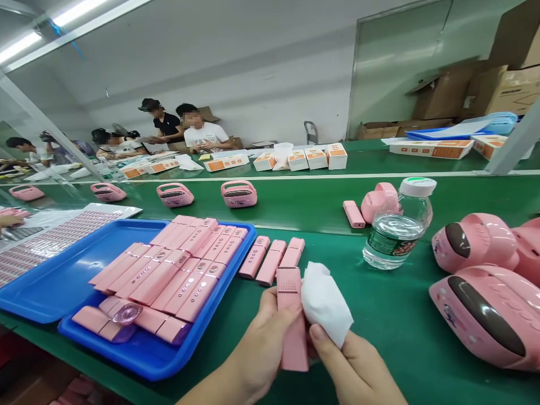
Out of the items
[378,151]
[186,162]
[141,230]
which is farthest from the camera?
[186,162]

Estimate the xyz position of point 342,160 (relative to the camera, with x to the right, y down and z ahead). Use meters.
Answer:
(0.316, -0.247, 0.790)

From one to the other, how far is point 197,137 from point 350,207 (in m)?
1.79

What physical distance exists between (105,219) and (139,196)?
0.70m

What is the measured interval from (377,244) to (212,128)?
194.4 centimetres

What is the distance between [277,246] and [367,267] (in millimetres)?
180

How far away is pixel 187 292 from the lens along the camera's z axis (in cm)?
30.0

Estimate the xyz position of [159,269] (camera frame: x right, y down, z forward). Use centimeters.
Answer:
(-21.0, 16.8, 32.3)

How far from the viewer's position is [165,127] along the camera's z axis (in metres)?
2.10

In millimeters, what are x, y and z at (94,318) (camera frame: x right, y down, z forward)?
(-292, 256, 279)

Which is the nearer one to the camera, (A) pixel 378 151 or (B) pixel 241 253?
(B) pixel 241 253

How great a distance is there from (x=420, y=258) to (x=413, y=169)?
845mm

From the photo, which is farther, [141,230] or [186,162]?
[186,162]

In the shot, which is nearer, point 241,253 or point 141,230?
point 241,253

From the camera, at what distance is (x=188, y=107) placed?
1527 millimetres

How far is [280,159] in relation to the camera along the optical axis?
0.95m

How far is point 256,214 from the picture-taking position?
63.7 centimetres

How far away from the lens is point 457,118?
2069mm

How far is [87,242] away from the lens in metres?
0.52

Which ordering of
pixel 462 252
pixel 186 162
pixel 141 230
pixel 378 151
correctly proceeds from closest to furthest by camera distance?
1. pixel 462 252
2. pixel 141 230
3. pixel 378 151
4. pixel 186 162

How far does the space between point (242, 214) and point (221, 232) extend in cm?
20.8

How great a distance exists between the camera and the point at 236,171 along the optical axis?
43.18 inches

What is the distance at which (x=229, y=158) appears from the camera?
3.495ft
